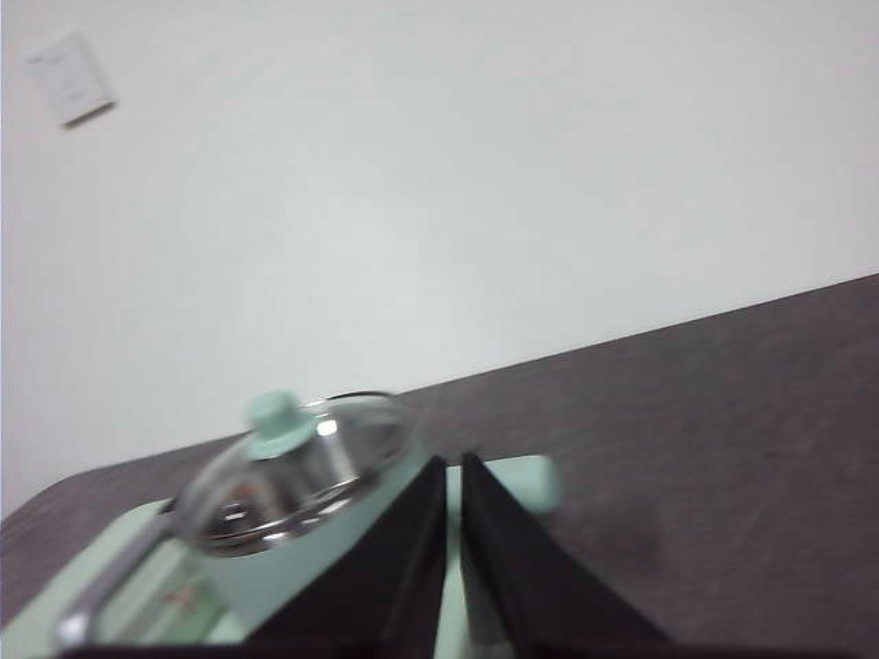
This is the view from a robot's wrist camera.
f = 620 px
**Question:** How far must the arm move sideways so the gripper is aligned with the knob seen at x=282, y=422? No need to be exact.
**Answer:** Approximately 10 centimeters left.

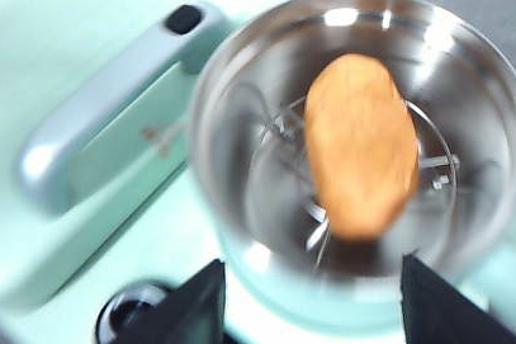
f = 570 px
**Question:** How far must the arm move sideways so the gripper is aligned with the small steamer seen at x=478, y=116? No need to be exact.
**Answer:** Approximately 8 centimeters right.

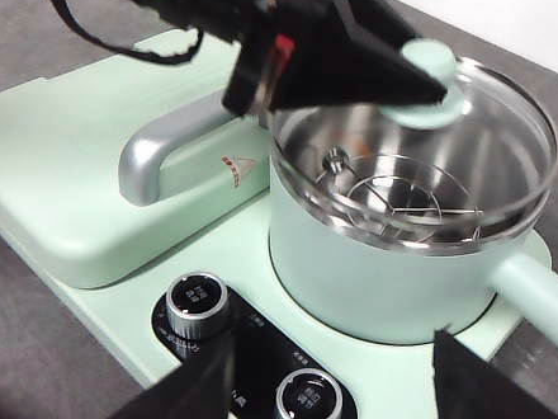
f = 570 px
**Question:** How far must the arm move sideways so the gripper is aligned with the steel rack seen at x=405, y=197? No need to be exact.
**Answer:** Approximately 5 centimeters right.

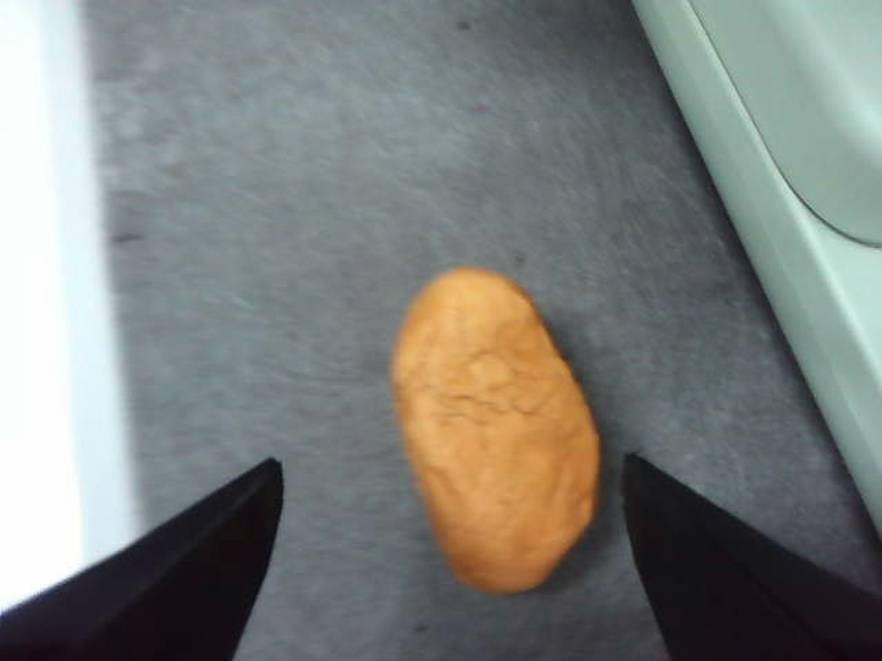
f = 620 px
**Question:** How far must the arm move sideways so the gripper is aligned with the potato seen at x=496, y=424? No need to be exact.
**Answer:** Approximately 1 centimeter right.

